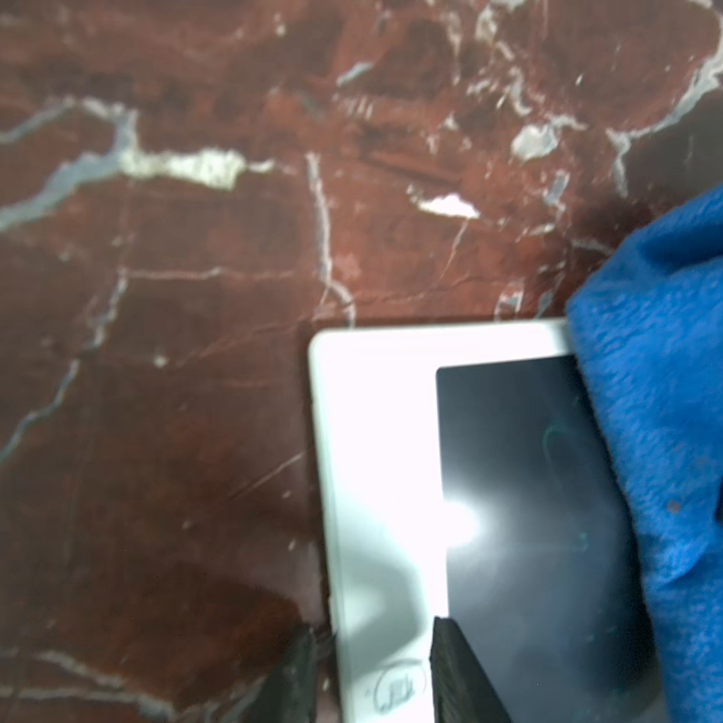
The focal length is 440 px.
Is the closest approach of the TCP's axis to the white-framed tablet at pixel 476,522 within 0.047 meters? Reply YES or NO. YES
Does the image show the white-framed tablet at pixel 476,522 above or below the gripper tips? above
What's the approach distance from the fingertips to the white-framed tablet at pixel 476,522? 19 millimeters
